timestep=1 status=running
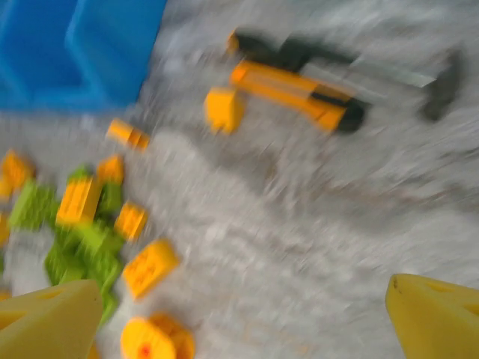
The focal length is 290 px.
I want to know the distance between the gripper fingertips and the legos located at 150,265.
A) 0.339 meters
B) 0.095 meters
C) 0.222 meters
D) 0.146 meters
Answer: C)
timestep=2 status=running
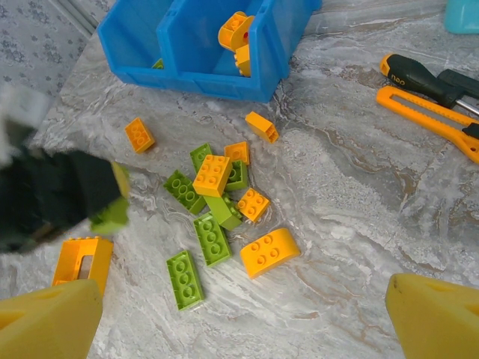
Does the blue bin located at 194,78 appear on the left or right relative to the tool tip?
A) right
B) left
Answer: B)
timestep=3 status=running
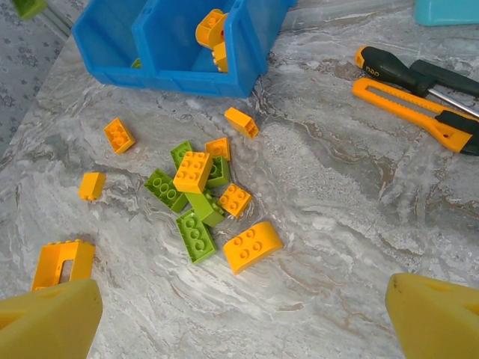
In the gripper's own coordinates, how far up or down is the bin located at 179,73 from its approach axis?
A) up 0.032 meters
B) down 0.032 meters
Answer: A)
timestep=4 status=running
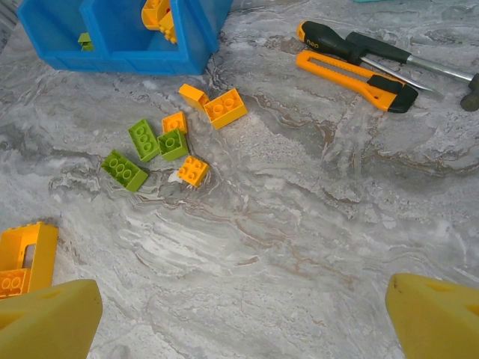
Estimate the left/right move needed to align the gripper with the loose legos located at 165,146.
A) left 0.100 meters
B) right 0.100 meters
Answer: A)
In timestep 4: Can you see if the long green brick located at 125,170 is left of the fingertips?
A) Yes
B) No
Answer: A)
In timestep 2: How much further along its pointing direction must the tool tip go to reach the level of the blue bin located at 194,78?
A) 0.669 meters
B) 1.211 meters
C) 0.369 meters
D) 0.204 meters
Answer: C)
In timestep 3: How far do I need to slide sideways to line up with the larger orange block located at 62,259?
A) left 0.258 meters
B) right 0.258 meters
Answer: A)
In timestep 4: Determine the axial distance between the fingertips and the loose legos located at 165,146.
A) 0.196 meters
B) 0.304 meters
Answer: B)
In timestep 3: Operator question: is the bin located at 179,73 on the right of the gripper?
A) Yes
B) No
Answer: B)
